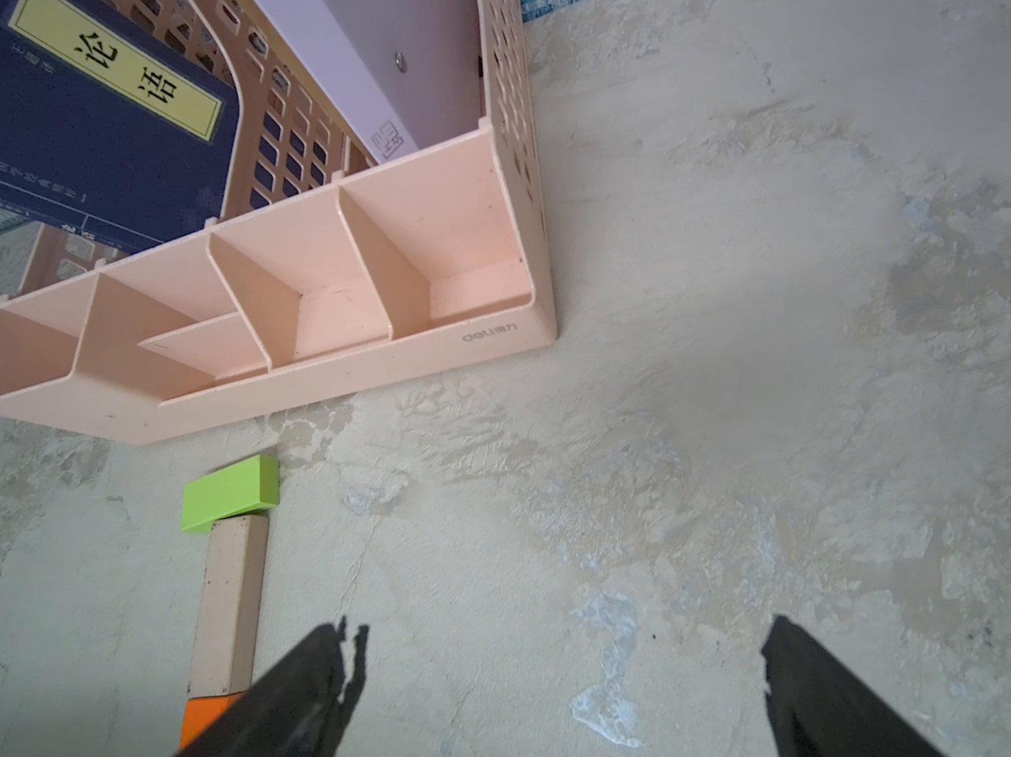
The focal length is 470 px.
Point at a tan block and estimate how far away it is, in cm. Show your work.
Pixel: (236, 549)
Opposite edges: (200, 603), (258, 609)
Span in pixels = sqrt((258 - 200)^2 + (609 - 603)^2) = 58 px
Physical span ≈ 3.4 cm
Distance from the camera = focal length * physical span / span in pixels = 470 * 3.4 / 58 = 27.6 cm
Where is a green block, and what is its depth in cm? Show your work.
Pixel: (241, 489)
Opposite edges: (182, 513), (278, 475)
Span in pixels = sqrt((278 - 182)^2 + (513 - 475)^2) = 103 px
Physical span ≈ 6.6 cm
Distance from the camera = focal length * physical span / span in pixels = 470 * 6.6 / 103 = 30.1 cm
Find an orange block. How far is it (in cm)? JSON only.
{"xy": [195, 713], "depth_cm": 25.3}
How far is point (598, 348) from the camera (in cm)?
27.1
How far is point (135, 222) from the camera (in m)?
0.28
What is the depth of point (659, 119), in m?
0.31
